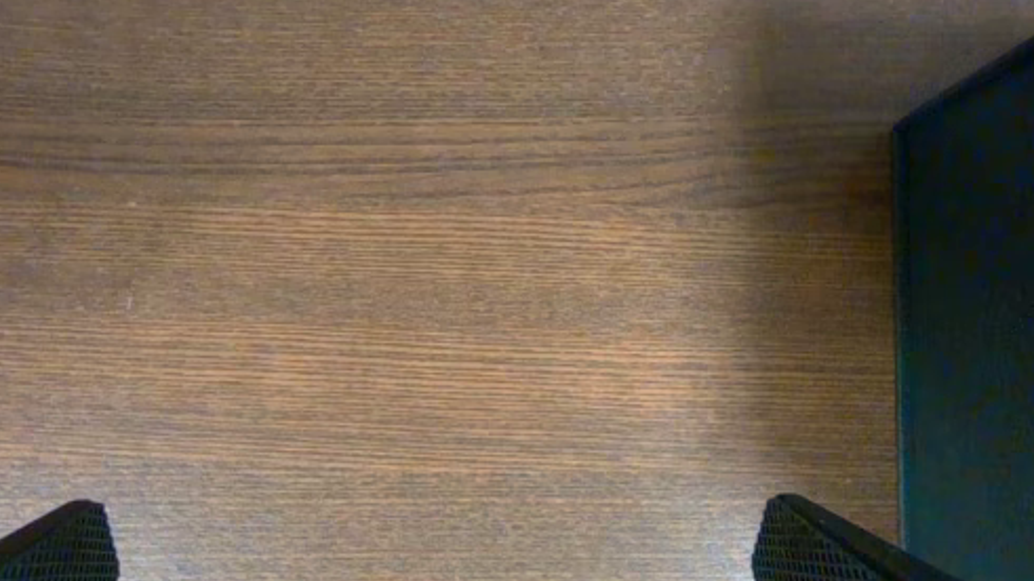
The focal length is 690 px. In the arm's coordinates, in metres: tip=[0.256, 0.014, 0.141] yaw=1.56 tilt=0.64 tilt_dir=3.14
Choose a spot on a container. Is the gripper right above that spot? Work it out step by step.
Container: pixel (1009, 335)
Spot straight below the gripper: (437, 465)
Error right in the picture: about 0.171 m
Error up in the picture: about 0.043 m
Picture right, in the arm's axes = (cos(yaw), sin(yaw)) = (cos(1.56), sin(1.56)) = (0.011, 1.000)
Picture up, in the arm's axes = (-sin(yaw), cos(yaw)) = (-1.000, 0.011)
Move = error right * picture right + error up * picture up = 0.171 * (0.011, 1.000) + 0.043 * (-1.000, 0.011) = (-0.041, 0.171) m
New position = tip + move = (0.256, 0.014) + (-0.041, 0.171) = (0.215, 0.185) m
Length of the move = sqrt((-0.041)^2 + 0.171^2) = 0.176 m
Lined up (within 0.02 m)? 0.176 >= 0.02, so no
